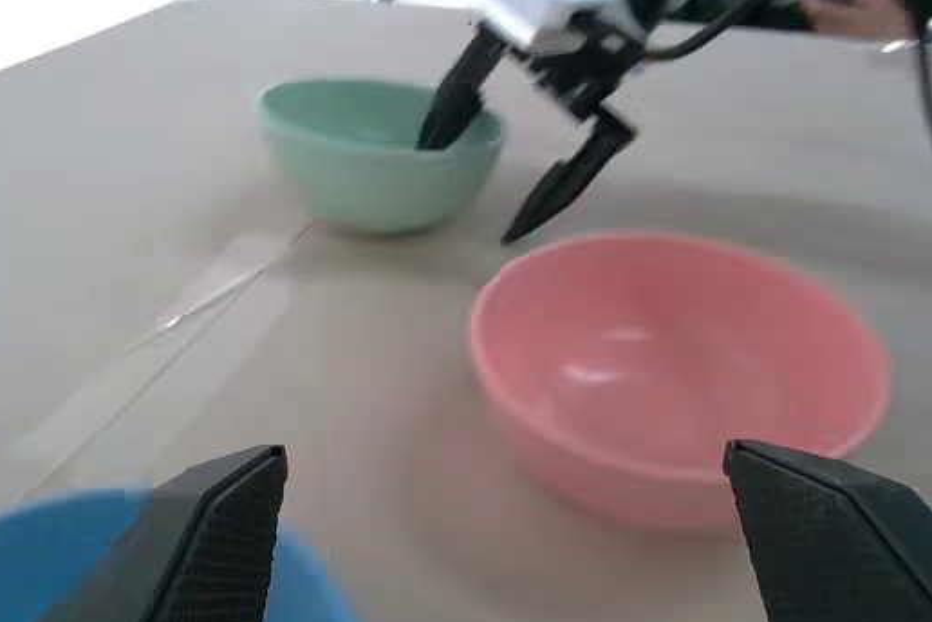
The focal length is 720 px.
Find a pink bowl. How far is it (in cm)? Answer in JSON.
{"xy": [629, 351], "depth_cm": 31.2}
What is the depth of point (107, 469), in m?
0.279
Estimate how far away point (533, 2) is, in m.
0.299
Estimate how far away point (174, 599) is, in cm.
6.4
